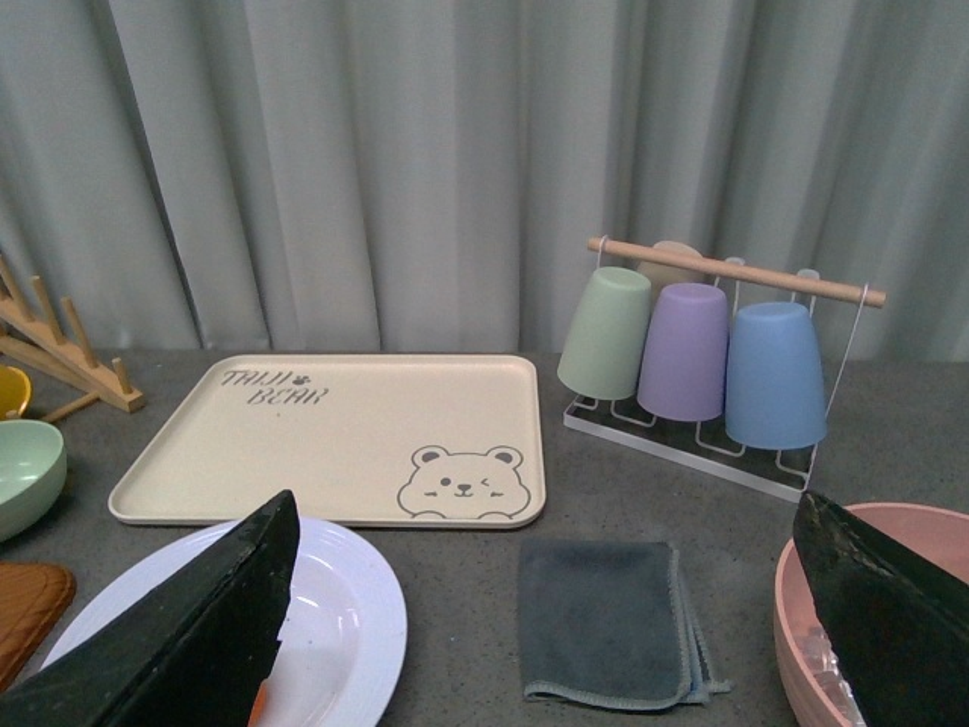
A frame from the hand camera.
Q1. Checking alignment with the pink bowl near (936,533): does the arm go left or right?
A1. right

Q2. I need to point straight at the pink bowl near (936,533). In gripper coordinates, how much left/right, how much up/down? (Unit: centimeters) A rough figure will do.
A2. 28 cm to the right and 21 cm down

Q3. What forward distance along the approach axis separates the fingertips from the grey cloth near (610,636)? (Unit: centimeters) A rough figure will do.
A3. about 18 cm

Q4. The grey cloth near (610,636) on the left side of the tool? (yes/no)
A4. no

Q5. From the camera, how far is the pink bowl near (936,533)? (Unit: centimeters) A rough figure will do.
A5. about 38 cm

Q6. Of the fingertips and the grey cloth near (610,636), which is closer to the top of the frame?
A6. the fingertips

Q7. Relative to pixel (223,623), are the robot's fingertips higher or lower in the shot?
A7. higher

